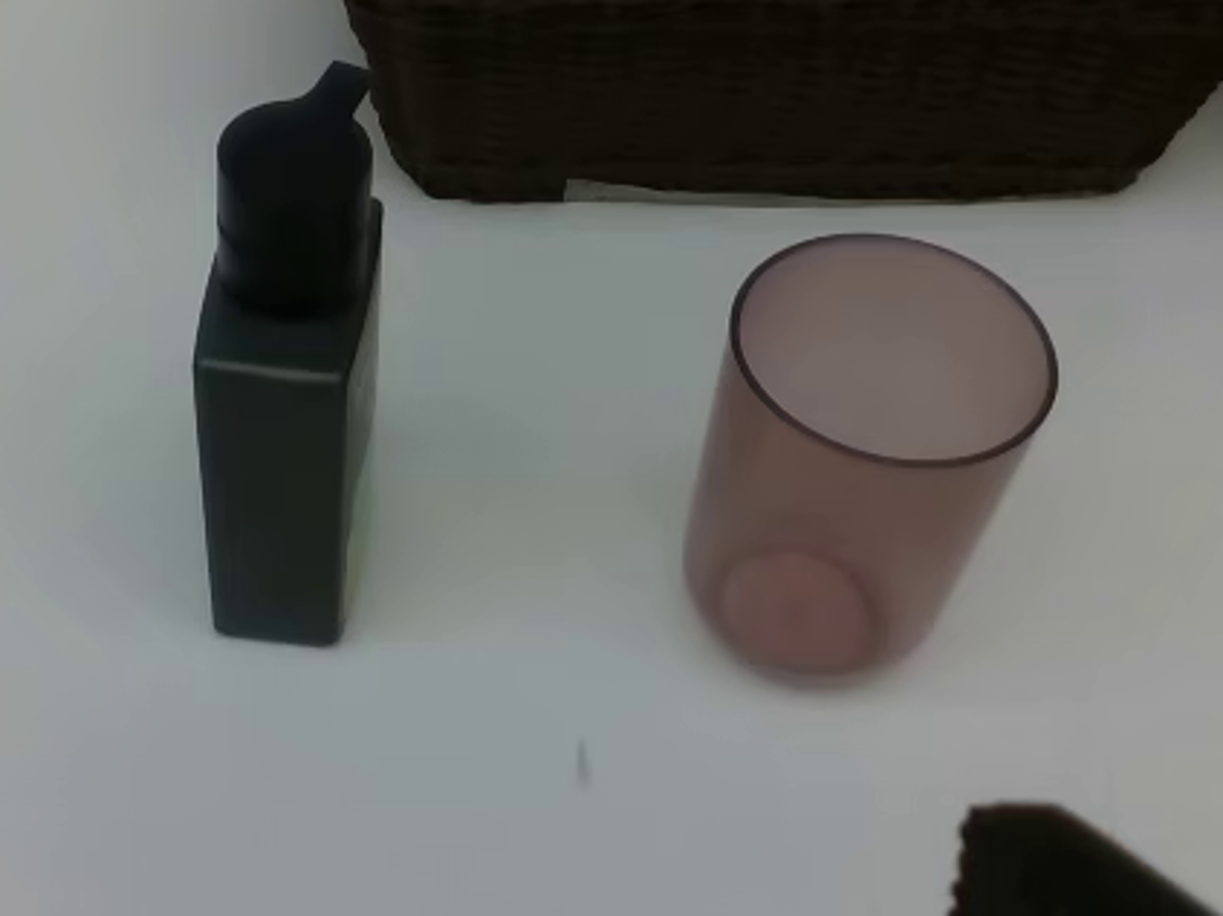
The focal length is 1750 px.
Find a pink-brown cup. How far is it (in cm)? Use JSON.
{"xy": [863, 455], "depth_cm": 35.8}
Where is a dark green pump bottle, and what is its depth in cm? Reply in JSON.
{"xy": [296, 420], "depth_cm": 37.2}
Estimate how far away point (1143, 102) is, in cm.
51.4
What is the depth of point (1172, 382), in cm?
50.6
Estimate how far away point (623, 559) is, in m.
0.46
